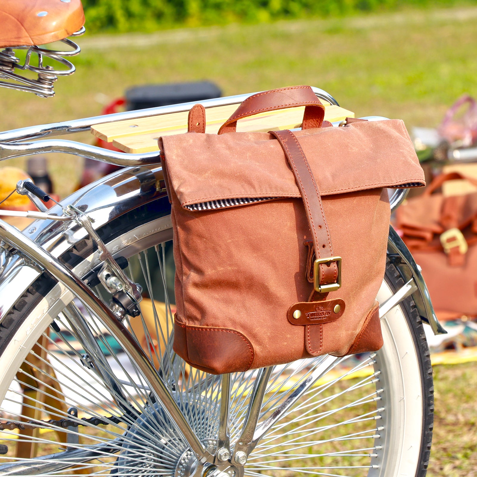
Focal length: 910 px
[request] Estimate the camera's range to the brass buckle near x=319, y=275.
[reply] 107.5cm
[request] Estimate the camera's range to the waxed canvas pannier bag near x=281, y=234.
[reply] 108.2cm
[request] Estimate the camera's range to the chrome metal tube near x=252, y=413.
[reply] 125.5cm
